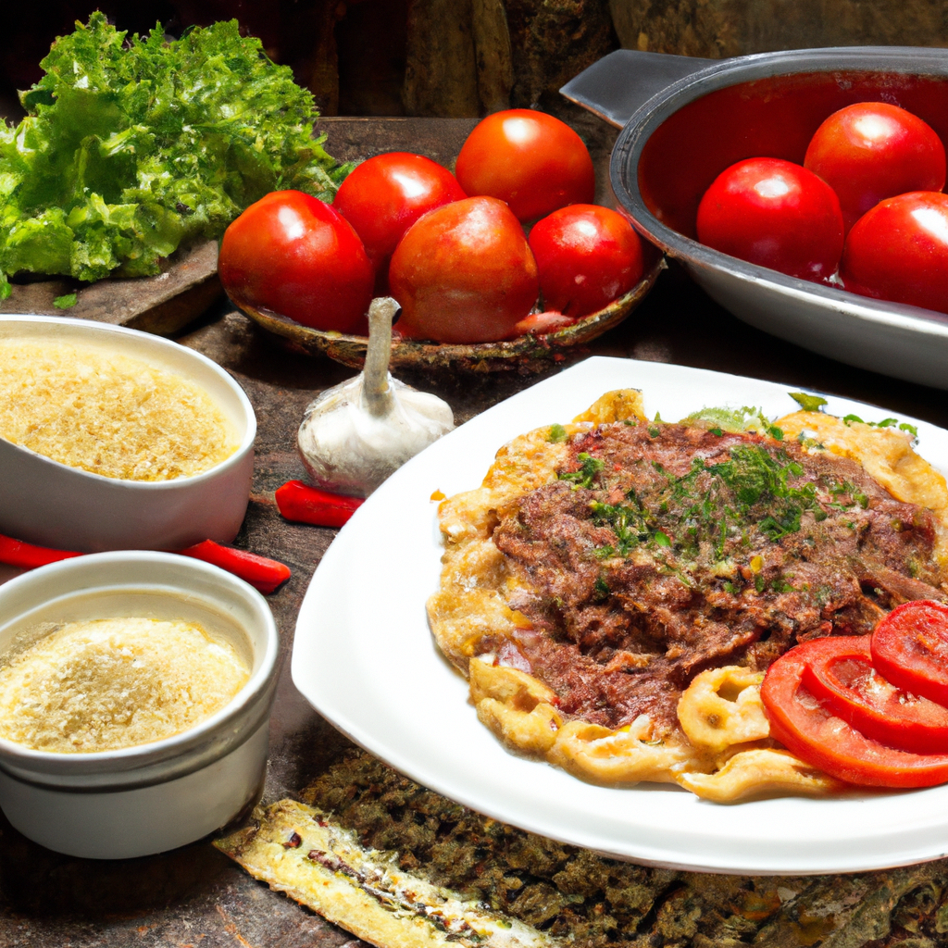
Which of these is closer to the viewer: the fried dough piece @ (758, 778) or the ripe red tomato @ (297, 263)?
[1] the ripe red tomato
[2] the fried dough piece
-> [2]
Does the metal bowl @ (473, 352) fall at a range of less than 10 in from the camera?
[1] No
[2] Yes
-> [1]
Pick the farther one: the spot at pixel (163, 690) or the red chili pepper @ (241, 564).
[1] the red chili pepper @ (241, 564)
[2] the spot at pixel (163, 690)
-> [1]
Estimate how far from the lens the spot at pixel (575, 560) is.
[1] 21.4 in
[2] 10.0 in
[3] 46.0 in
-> [1]
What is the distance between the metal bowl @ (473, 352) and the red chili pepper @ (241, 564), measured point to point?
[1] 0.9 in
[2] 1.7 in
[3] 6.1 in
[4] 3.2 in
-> [3]
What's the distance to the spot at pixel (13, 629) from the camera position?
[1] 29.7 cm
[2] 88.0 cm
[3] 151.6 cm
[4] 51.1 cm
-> [4]
